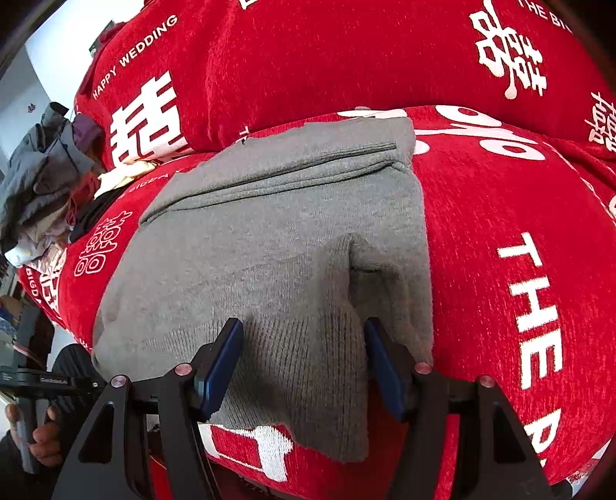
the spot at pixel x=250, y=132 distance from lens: 45.0 centimeters
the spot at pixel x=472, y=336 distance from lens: 10.4 centimeters
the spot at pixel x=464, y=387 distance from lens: 6.3 centimeters
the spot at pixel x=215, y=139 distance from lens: 49.0 centimeters
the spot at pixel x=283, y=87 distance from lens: 34.5 centimeters
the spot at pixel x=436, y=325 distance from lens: 11.4 centimeters
